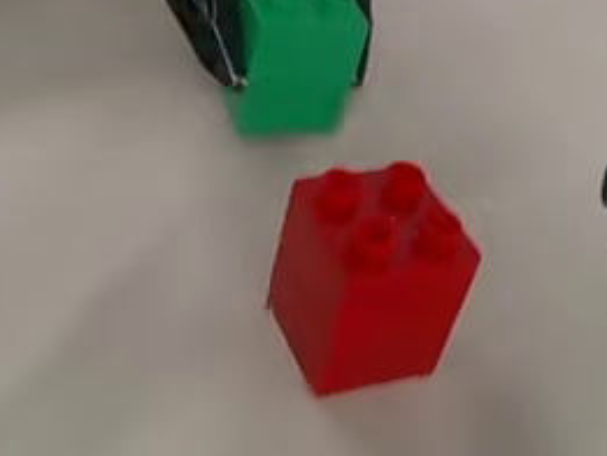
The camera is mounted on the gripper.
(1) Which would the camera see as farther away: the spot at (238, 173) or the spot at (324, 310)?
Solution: spot at (238, 173)
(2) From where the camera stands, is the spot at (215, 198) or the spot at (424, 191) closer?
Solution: spot at (424, 191)
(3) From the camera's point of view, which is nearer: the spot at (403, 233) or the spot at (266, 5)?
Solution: spot at (403, 233)
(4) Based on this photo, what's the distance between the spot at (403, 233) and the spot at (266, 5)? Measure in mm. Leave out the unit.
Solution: 86
